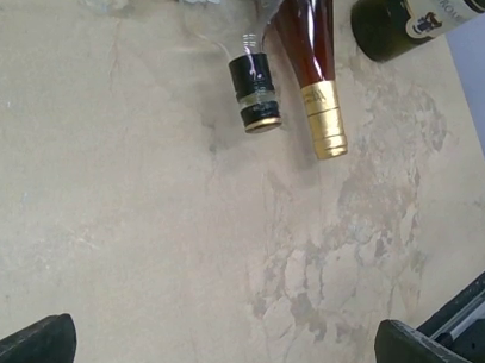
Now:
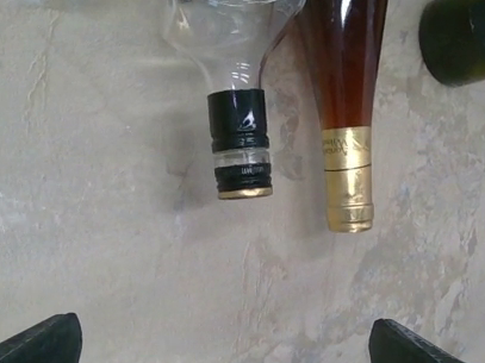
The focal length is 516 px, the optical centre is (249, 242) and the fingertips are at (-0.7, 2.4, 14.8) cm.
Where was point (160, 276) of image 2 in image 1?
[208, 198]
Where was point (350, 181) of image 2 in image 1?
[329, 119]
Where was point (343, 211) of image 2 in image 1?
[326, 141]
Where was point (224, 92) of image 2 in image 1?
[241, 58]
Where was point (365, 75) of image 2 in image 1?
[326, 45]
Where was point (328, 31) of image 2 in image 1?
[297, 18]
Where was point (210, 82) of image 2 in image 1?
[228, 54]
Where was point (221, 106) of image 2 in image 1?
[239, 68]
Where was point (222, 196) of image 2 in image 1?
[248, 129]
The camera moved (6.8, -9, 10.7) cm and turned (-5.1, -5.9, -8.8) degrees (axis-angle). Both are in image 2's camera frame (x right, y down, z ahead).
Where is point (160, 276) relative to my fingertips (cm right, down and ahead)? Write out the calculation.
Same point in image 1: (208, 198)
Lens distortion: small
With the camera's turn undone = (208, 198) rotated by (5.1, 5.9, 8.8) degrees = (272, 150)
Disparity in y = 150 - 276 = -126 px
Pixels from centre = 150 - 242 = -92 px
Depth = (focal length * move down - pixels from centre * move ahead) / disparity = (516 * (-9) - (-92) * 10.7) / (-126) = (-4644 - (-984.4)) / (-126) = -3659.6 / (-126) = 29.0 cm
Right of the camera = (x - centre x) * depth / focal length = (160 - 249) * 29.0 / 516 = -5.0 cm
Down from the camera = (y - centre y) * depth / focal length = (276 - 242) * 29.0 / 516 = 1.9 cm
Offset = (right, down, depth) - fingertips = (-5.0, 1.9, 29.0) - (-0.7, 2.4, 14.8) = (-4.3, -0.5, 14.2) cm
Would the fingertips close on that exact spot? no
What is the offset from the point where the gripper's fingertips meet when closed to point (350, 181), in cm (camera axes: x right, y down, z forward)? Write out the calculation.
Same point in image 1: (329, 119)
Lens distortion: small
With the camera's turn undone = (329, 119) rotated by (5.1, 5.9, 8.8) degrees = (410, 85)
Disparity in y = 85 - 181 = -96 px
Pixels from centre = 85 - 242 = -157 px
Depth = (focal length * move down - pixels from centre * move ahead) / disparity = (516 * (-9) - (-157) * 10.7) / (-96) = (-4644 - (-1679.9)) / (-96) = -2964.1 / (-96) = 30.9 cm
Right of the camera = (x - centre x) * depth / focal length = (350 - 249) * 30.9 / 516 = 6.0 cm
Down from the camera = (y - centre y) * depth / focal length = (181 - 242) * 30.9 / 516 = -3.7 cm
Offset = (right, down, depth) - fingertips = (6.0, -3.7, 30.9) - (-0.7, 2.4, 14.8) = (6.7, -6.1, 16.1) cm
Would the fingertips close on that exact spot? no
